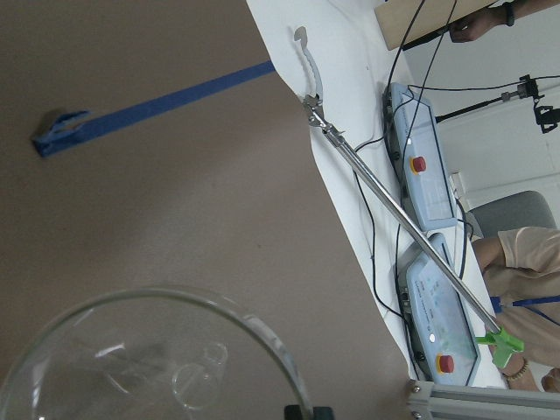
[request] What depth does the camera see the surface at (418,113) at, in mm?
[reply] 861 mm
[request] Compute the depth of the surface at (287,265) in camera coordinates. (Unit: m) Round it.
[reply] 0.33 m
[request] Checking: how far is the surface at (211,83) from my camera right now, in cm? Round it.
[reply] 30 cm
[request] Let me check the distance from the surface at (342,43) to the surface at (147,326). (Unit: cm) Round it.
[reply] 65 cm
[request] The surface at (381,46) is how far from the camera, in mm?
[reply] 854 mm
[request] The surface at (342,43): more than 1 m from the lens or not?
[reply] no
